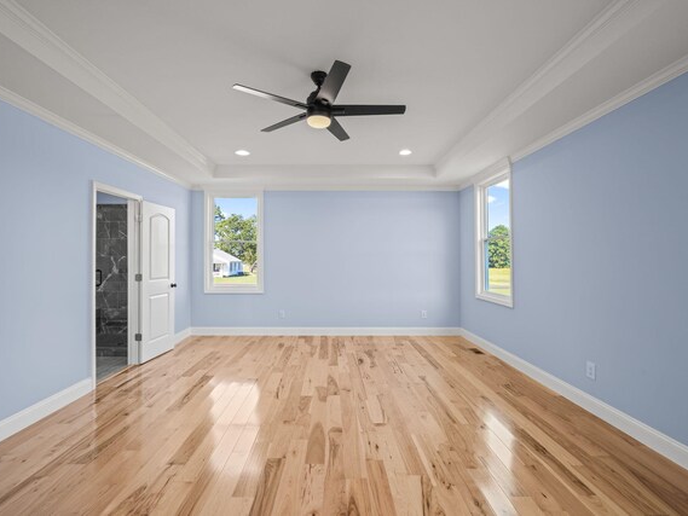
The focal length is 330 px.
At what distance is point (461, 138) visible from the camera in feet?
12.9

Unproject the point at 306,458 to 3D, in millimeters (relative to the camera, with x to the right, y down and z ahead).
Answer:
(-242, 1276, 2081)

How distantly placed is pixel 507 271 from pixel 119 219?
18.9ft

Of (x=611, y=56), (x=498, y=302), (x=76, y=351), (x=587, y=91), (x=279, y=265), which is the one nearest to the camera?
(x=611, y=56)

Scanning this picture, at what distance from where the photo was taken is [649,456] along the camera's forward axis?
2.21 m

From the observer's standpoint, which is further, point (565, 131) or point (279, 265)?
point (279, 265)

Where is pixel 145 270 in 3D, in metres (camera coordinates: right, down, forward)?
(-2.52, 0.15, 4.06)

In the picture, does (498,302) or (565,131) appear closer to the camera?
(565,131)

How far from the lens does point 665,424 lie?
7.35 feet

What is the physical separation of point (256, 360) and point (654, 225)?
396 cm

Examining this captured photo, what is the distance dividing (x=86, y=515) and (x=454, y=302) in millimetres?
5076

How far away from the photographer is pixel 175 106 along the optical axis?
296cm

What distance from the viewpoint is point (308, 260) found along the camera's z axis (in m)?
5.46

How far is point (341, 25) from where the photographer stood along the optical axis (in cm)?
199

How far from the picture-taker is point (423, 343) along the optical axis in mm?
4991

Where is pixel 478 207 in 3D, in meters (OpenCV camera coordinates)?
(2.00, -0.76, 5.02)

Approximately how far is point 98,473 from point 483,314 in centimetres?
454

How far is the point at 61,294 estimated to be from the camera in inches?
110

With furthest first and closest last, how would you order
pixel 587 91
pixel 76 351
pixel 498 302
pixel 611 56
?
pixel 498 302, pixel 76 351, pixel 587 91, pixel 611 56

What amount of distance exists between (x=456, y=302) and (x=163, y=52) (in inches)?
199

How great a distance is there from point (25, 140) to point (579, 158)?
461 centimetres

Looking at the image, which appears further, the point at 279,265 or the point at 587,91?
the point at 279,265

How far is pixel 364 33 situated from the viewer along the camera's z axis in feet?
6.79
